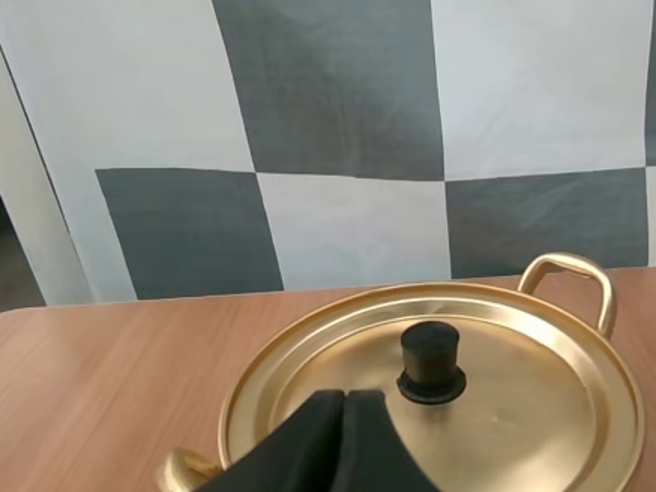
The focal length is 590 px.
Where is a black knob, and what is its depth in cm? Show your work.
Location: (433, 378)
Edge pixels: (431, 321), (431, 404)
Size in pixels = 404 - 321 = 83 px
Real size: about 3.3 cm
Depth = focal length * real size / size in pixels = 590 * 3.3 / 83 = 23.5 cm
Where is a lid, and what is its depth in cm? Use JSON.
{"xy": [523, 417], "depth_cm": 23.1}
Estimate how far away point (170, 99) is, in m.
0.46
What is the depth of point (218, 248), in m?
0.53
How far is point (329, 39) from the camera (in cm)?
42.2
